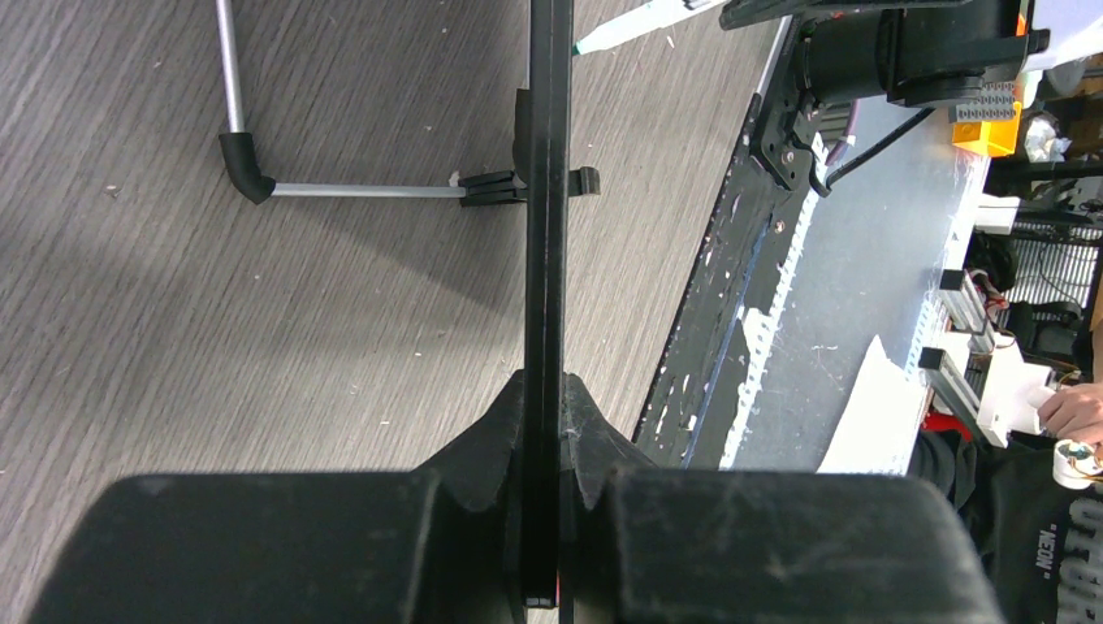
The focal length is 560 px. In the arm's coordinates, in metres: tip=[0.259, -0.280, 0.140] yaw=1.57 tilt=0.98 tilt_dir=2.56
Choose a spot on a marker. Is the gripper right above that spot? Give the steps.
Marker: at (622, 29)
Spot straight below the gripper: (363, 333)
Offset right in the image ≈ 0.055 m
Offset up in the image ≈ 0.111 m
Image right, in the arm's axes = (cos(yaw), sin(yaw)) = (cos(1.57), sin(1.57)) = (0.001, 1.000)
Image up, in the arm's axes = (-sin(yaw), cos(yaw)) = (-1.000, 0.001)
Move = offset right × image right + offset up × image up = 0.055 × (0.001, 1.000) + 0.111 × (-1.000, 0.001) = (-0.111, 0.055) m
New position = tip + move = (0.259, -0.280) + (-0.111, 0.055) = (0.148, -0.225) m
Length of the move = √((-0.111)² + 0.055²) = 0.124 m
Lined up (within 0.02 m)? 0.124 ≥ 0.02, so no
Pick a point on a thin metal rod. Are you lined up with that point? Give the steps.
Thin metal rod: at (228, 42)
Spot straight below the gripper: (363, 333)
Offset right in the image ≈ -0.049 m
Offset up in the image ≈ 0.109 m
Image right, in the arm's axes = (cos(yaw), sin(yaw)) = (cos(1.57), sin(1.57)) = (0.001, 1.000)
Image up, in the arm's axes = (-sin(yaw), cos(yaw)) = (-1.000, 0.001)
Move = offset right × image right + offset up × image up = -0.049 × (0.001, 1.000) + 0.109 × (-1.000, 0.001) = (-0.109, -0.049) m
New position = tip + move = (0.259, -0.280) + (-0.109, -0.049) = (0.150, -0.329) m
Length of the move = √((-0.109)² + (-0.049)²) = 0.120 m
Lined up (within 0.02 m)? 0.120 ≥ 0.02, so no
